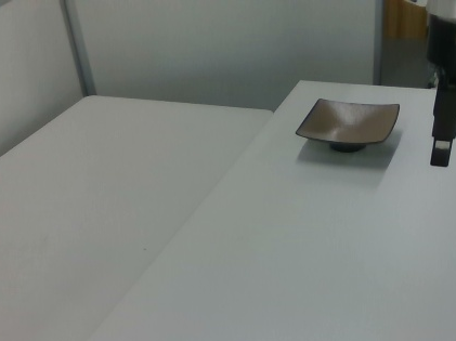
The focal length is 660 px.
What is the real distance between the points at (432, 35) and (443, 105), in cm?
8.4
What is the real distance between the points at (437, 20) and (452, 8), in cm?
5.6
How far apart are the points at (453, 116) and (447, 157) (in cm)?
6.4
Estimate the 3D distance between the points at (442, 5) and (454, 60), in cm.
6.1
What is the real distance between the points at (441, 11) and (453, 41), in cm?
3.6
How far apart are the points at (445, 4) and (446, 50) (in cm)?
5.0
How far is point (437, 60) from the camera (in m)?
0.758
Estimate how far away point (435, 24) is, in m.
0.753
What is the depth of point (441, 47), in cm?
74.8
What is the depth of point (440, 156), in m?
0.790
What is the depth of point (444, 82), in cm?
76.2
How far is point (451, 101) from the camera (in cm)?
74.0
